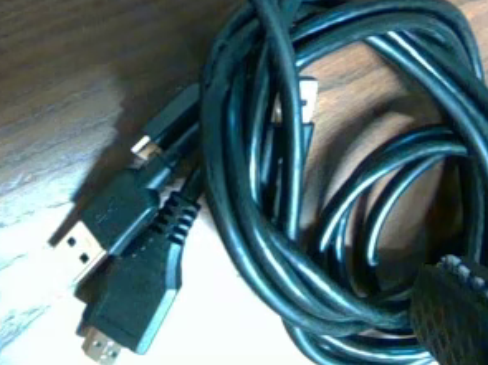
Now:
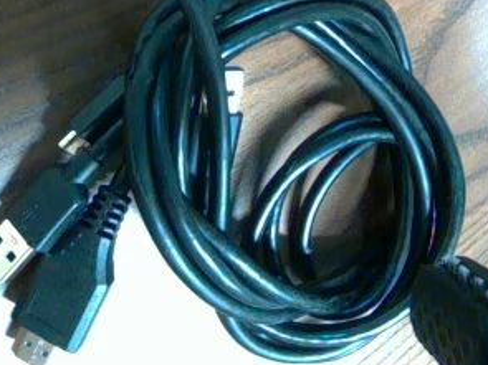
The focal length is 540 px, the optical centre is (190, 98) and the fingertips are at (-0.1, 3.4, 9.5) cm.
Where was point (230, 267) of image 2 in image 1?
[300, 277]
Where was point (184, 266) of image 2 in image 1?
[254, 275]
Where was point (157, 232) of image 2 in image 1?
[230, 239]
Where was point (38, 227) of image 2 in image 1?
[111, 230]
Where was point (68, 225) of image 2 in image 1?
[140, 229]
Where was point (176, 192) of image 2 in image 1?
[248, 200]
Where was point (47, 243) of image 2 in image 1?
[119, 246]
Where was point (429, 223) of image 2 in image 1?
out of view
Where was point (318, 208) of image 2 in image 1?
[384, 221]
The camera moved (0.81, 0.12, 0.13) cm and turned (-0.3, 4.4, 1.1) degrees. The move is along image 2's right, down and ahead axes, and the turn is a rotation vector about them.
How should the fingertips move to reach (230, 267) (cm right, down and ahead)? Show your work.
In image 1: (300, 277)
Lens distortion: small
With the camera's turn undone = (300, 277) rotated by (0.3, -4.4, -1.1) degrees = (261, 270)
Shift in x = 261 - 230 = 31 px
Pixels from centre = 261 - 190 = 71 px
Depth = (focal length * move right - pixels from centre * move ahead) / shift = (540 * 0.81 - 71 * 0.13) / 31 = (437.4 - 9.23) / 31 = 428.17 / 31 = 13.8 cm
Right of the camera = (x - centre x) * depth / focal length = (230 - 190) * 13.8 / 540 = 1.0 cm
Down from the camera = (y - centre y) * depth / focal length = (267 - 98) * 13.8 / 540 = 4.3 cm
From the fingertips = (right, down, depth) - fingertips = (1.0, 4.3, 13.8) - (-0.1, 3.4, 9.5) = (1.1, 0.9, 4.3) cm
Would closing now pinch that exact spot? no
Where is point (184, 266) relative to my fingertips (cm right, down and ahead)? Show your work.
In image 1: (254, 275)
Lens distortion: small
With the camera's turn undone = (254, 275) rotated by (0.3, -4.4, -1.1) degrees = (215, 270)
Shift in x = 215 - 184 = 31 px
Pixels from centre = 215 - 190 = 25 px
Depth = (focal length * move right - pixels from centre * move ahead) / shift = (540 * 0.81 - 25 * 0.13) / 31 = (437.4 - 3.25) / 31 = 434.15 / 31 = 14.0 cm
Right of the camera = (x - centre x) * depth / focal length = (184 - 190) * 14.0 / 540 = -0.2 cm
Down from the camera = (y - centre y) * depth / focal length = (266 - 98) * 14.0 / 540 = 4.4 cm
From the fingertips = (right, down, depth) - fingertips = (-0.2, 4.4, 14.0) - (-0.1, 3.4, 9.5) = (-0.1, 1.0, 4.5) cm
Would closing now pinch that exact spot? no
